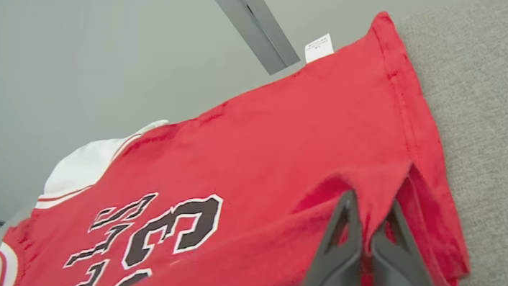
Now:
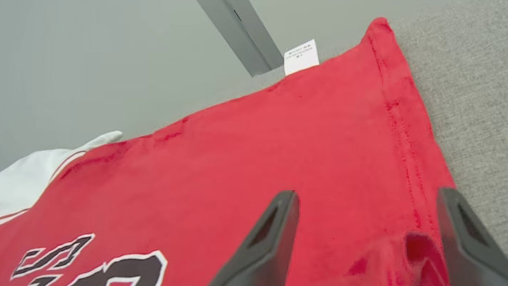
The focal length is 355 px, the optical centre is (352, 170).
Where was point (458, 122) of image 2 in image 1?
[442, 84]
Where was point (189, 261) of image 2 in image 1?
[241, 197]
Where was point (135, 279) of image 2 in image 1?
[198, 214]
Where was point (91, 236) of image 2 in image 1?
[154, 194]
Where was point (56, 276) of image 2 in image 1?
[129, 224]
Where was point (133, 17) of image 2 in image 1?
[166, 26]
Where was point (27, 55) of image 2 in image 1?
[72, 64]
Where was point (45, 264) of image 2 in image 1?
[118, 217]
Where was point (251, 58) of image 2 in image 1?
[271, 60]
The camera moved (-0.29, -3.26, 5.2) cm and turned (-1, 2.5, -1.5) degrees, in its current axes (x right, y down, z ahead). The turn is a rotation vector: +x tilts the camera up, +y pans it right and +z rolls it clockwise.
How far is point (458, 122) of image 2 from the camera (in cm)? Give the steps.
Same point in image 1: (442, 84)
Lens distortion: small
Corrected for the turn = (442, 84) rotated by (1, -2.5, 1.5) degrees = (428, 80)
Shift in y = 80 - 122 = -42 px
Pixels from centre = 80 - 170 = -90 px
Depth = (focal length * move down - pixels from centre * move ahead) / shift = (355 * (-3.26) - (-90) * 5.2) / (-42) = (-1157.3 - (-468)) / (-42) = -689.3 / (-42) = 16.4 cm
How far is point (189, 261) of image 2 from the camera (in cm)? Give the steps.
Same point in image 1: (241, 197)
Lens distortion: small
Corrected for the turn = (241, 197) rotated by (1, -2.5, 1.5) degrees = (223, 188)
Shift in y = 188 - 261 = -73 px
Pixels from centre = 188 - 170 = 18 px
Depth = (focal length * move down - pixels from centre * move ahead) / shift = (355 * (-3.26) - 18 * 5.2) / (-73) = (-1157.3 - 93.6) / (-73) = -1250.9 / (-73) = 17.1 cm
